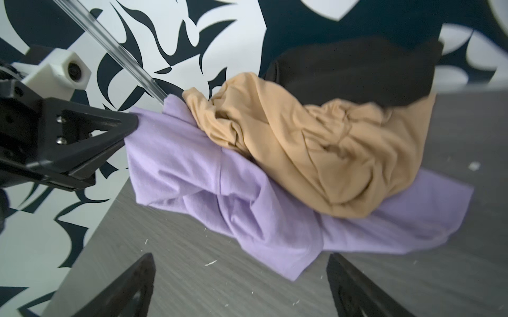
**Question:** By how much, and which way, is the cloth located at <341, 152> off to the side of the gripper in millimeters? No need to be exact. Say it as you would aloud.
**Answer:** one hundred twenty-three millimetres to the right

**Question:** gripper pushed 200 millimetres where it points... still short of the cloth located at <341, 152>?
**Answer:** no

